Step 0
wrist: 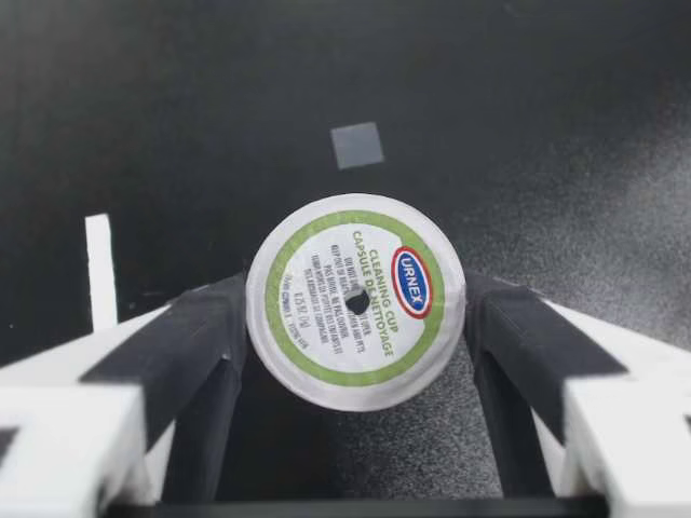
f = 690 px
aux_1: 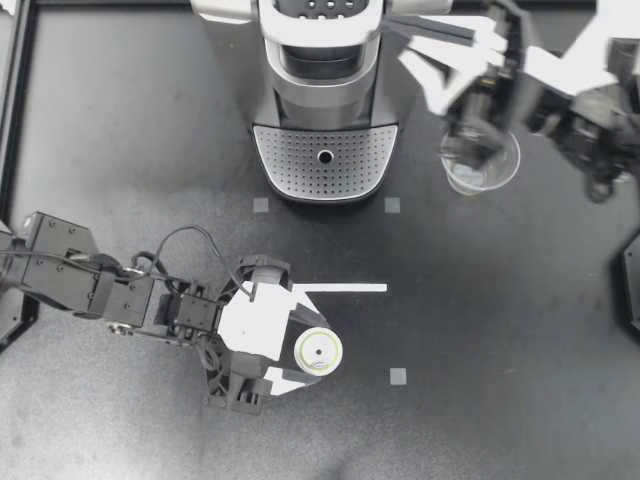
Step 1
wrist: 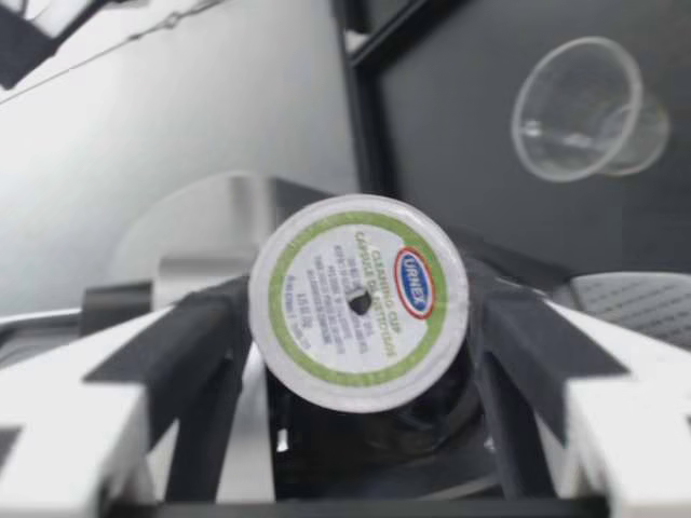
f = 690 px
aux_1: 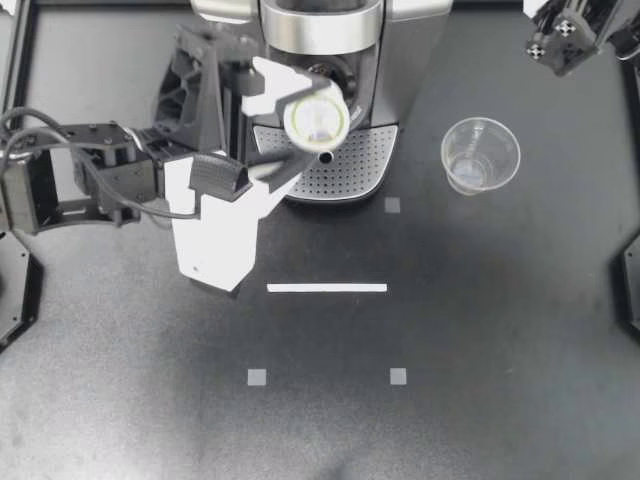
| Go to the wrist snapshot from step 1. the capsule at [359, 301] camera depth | 4.8 inches. |
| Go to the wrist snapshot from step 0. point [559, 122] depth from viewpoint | 10.7 inches. |
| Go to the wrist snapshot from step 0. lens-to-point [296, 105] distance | 10.7 inches. |
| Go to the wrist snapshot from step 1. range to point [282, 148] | 27.3 inches. |
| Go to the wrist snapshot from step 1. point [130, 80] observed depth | 24.7 inches. |
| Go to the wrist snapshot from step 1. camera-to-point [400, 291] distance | 4.8 inches. |
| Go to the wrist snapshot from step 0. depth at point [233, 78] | 10.9 inches. |
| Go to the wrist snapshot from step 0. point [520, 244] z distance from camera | 10.1 inches. |
